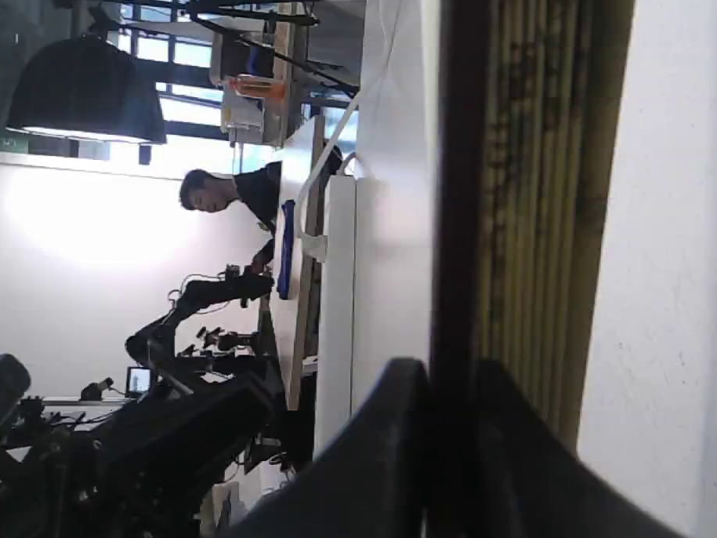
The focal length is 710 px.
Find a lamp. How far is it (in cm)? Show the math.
Pixel: (84, 97)
Opposite edges: (85, 139), (93, 36)
Apparent size = sqrt((93 - 85)**2 + (139 - 36)**2) = 103 px
Physical size ~ 57.3 cm
Depth = focal length * physical size / apparent size = 710 * 57.3 / 103 = 395.0 cm
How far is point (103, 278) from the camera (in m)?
3.802
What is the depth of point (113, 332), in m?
3.680
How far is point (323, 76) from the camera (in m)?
3.099
